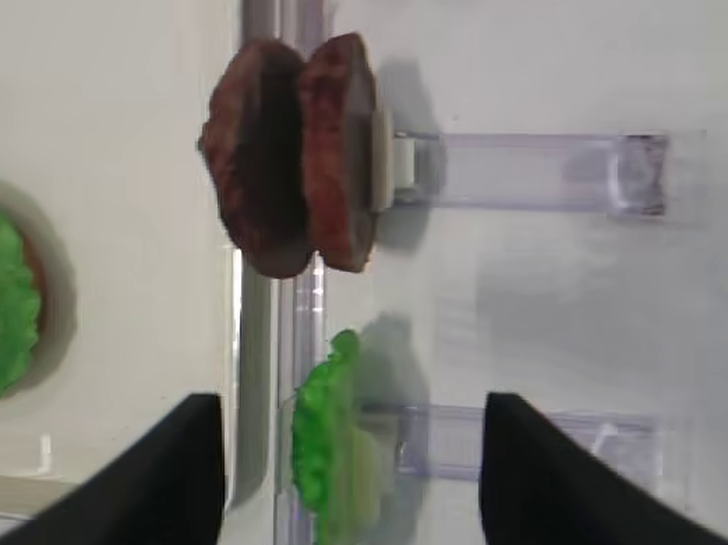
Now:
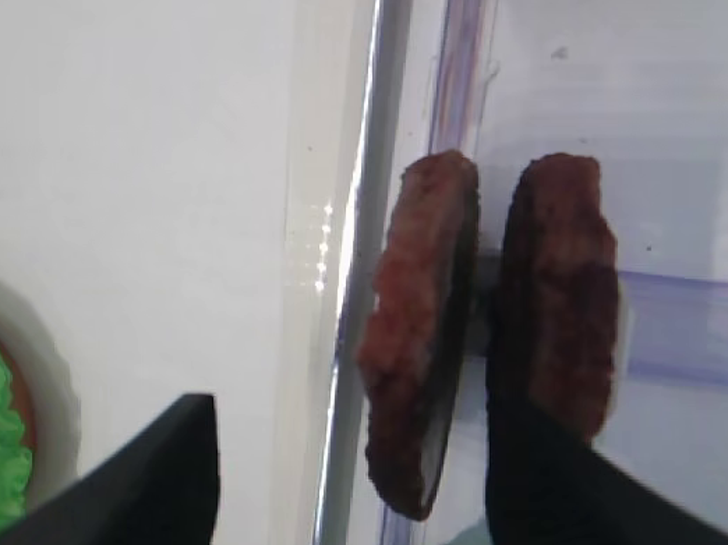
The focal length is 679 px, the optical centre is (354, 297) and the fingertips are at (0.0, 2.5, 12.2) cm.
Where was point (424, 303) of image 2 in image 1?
[233, 109]
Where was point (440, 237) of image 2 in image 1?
[245, 74]
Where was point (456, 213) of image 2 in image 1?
[256, 62]
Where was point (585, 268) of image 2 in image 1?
[321, 78]
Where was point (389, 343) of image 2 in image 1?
[213, 132]
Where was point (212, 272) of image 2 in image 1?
[158, 165]
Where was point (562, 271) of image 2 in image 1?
[309, 81]
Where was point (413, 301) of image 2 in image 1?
[225, 108]
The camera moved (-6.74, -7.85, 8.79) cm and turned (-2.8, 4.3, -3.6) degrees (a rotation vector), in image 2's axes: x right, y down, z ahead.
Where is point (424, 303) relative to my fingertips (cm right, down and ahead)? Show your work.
Same point in image 1: (233, 109)
Lens distortion: small
Corrected for the turn = (233, 109) rotated by (2.8, -4.3, 3.6) degrees = (191, 60)
Shift in y = 60 − 303 = -243 px
Pixels from centre = 60 − 297 = -237 px
Depth = (focal length × move down − pixels from centre × move ahead) ÷ shift = (679 × (-7.85) − (-237) × 8.79) ÷ (-243) = (-5330.15 − (-2083.23)) ÷ (-243) = -3246.92 ÷ (-243) = 13.4 cm
Right of the camera = (x − centre x) × depth ÷ focal length = (424 − 354) × 13.4 ÷ 679 = 1.4 cm
Down from the camera = (y − centre y) × depth ÷ focal length = (303 − 297) × 13.4 ÷ 679 = 0.1 cm
Offset = (right, down, depth) − fingertips = (1.4, 0.1, 13.4) − (0.0, 2.5, 12.2) = (1.4, -2.4, 1.2) cm
Between the fingers? no
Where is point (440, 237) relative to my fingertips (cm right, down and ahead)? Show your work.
Same point in image 1: (245, 74)
Lens distortion: small
Corrected for the turn = (245, 74) rotated by (2.8, -4.3, 3.6) degrees = (205, 25)
Shift in x = 205 − 440 = -235 px
Pixels from centre = 205 − 354 = -149 px
Depth = (focal length × move right − pixels from centre × move ahead) ÷ shift = (679 × (-6.74) − (-149) × 8.79) ÷ (-235) = (-4576.46 − (-1309.71)) ÷ (-235) = -3266.75 ÷ (-235) = 13.9 cm
Right of the camera = (x − centre x) × depth ÷ focal length = (440 − 354) × 13.9 ÷ 679 = 1.8 cm
Down from the camera = (y − centre y) × depth ÷ focal length = (237 − 297) × 13.9 ÷ 679 = -1.2 cm
Offset = (right, down, depth) − fingertips = (1.8, -1.2, 13.9) − (0.0, 2.5, 12.2) = (1.8, -3.7, 1.7) cm
Between the fingers? no
